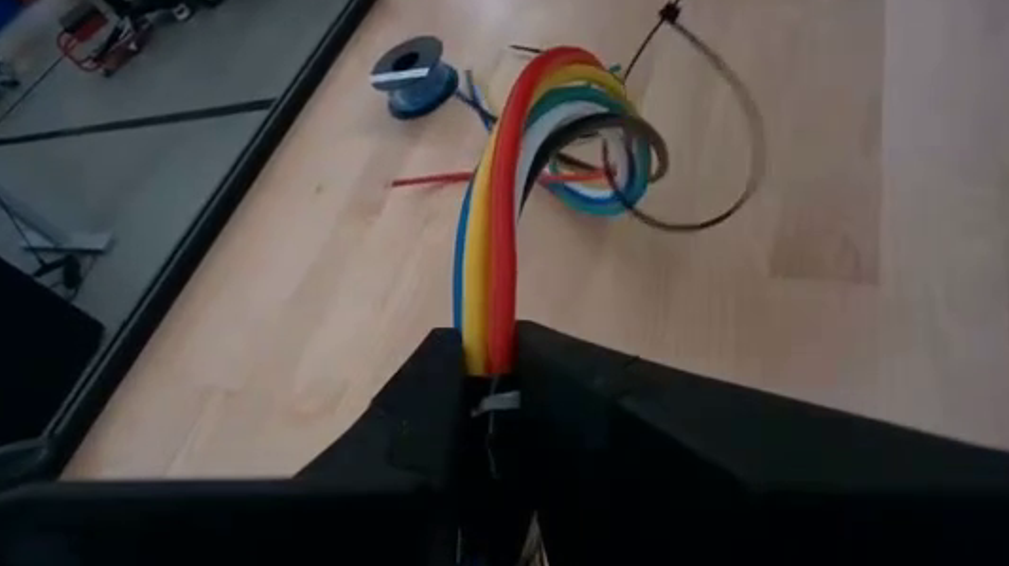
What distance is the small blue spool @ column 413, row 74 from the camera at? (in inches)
The small blue spool @ column 413, row 74 sits about 19.3 in away.
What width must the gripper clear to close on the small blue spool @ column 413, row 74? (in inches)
Roughly 2.1 in.
